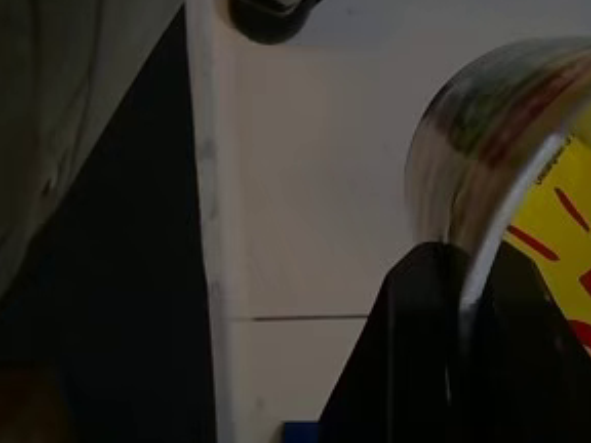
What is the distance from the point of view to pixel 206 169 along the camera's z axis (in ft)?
2.103

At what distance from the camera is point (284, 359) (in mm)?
699

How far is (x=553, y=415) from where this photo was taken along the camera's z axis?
0.074 metres

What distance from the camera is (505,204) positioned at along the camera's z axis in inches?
3.38

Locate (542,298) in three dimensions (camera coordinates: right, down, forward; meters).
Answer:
(0.026, 0.008, 0.086)

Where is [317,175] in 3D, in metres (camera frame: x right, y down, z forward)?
(0.017, -0.036, 0.636)

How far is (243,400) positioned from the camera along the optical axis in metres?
0.715

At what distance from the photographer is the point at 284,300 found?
678mm

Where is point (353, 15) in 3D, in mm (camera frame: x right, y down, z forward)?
(42, -149, 587)

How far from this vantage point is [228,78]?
2.010ft

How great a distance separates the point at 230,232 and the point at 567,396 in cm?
58.8

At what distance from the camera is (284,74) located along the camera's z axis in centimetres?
60.8

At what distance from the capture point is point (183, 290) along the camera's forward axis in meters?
0.680
